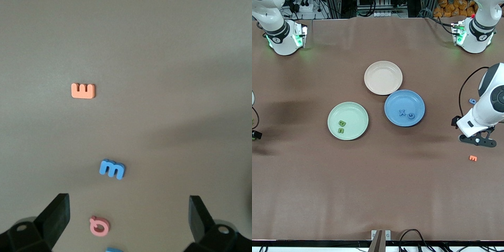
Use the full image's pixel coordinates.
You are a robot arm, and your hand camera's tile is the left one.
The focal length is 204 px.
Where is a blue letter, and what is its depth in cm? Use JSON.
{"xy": [112, 168], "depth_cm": 31.5}
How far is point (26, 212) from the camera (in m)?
0.358
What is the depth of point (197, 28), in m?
0.264
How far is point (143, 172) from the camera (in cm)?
32.2
